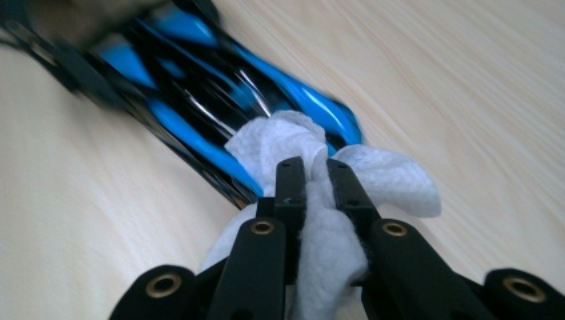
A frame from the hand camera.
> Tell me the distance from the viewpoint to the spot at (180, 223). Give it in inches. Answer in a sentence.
From the viewpoint of this photo, the spot at (180, 223) is 5.2 in away.
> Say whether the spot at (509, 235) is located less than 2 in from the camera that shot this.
no
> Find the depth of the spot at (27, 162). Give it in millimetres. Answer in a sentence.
From the lens, the spot at (27, 162) is about 144 mm away.
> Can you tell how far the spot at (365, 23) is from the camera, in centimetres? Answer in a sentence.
The camera is separated from the spot at (365, 23) by 20.8 cm.
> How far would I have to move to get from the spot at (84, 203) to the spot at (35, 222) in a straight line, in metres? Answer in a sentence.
The direct distance between the spot at (84, 203) and the spot at (35, 222) works out to 0.021 m.
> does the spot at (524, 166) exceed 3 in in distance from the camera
yes
